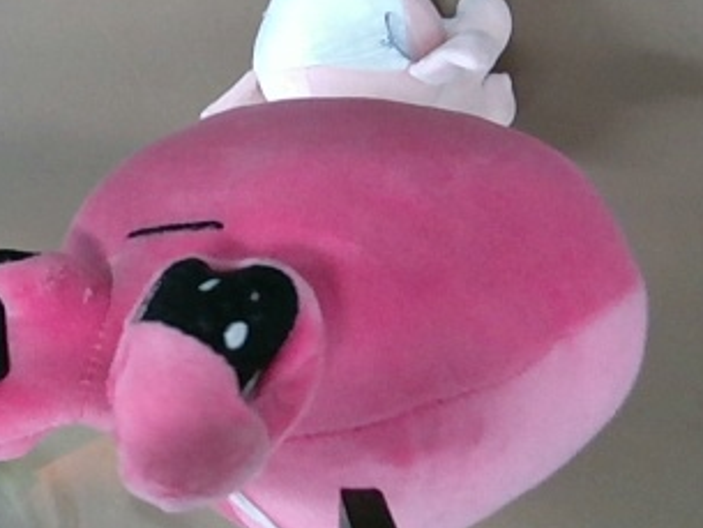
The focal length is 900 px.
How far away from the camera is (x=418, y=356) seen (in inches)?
8.09

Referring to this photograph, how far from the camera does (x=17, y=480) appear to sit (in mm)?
1014

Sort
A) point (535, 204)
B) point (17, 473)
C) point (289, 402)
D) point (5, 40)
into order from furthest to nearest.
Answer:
1. point (17, 473)
2. point (5, 40)
3. point (535, 204)
4. point (289, 402)

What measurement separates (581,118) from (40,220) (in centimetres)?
53.8

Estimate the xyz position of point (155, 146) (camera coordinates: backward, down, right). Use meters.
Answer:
(-0.252, -0.034, -0.057)

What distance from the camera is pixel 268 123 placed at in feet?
0.801

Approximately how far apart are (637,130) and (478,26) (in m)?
0.112

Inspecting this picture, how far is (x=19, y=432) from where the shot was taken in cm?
21.6

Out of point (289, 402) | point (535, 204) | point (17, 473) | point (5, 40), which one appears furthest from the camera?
point (17, 473)

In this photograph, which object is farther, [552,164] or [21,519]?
[21,519]

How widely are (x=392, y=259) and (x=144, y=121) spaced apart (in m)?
0.584

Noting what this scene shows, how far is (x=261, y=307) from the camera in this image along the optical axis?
0.193m

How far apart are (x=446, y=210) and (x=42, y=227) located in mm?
721

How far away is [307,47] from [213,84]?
26.8 centimetres

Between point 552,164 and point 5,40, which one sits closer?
point 552,164

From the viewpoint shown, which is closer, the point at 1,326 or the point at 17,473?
the point at 1,326

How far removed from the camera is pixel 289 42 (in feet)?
1.504

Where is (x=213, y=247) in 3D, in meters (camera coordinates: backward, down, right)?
(-0.214, -0.004, -0.034)

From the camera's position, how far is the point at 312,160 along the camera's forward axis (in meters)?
0.233

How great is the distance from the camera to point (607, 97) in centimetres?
56.0

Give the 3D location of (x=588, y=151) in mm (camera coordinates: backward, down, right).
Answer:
(-576, -71, 144)

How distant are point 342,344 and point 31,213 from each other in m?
0.733

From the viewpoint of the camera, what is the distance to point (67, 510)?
0.976m
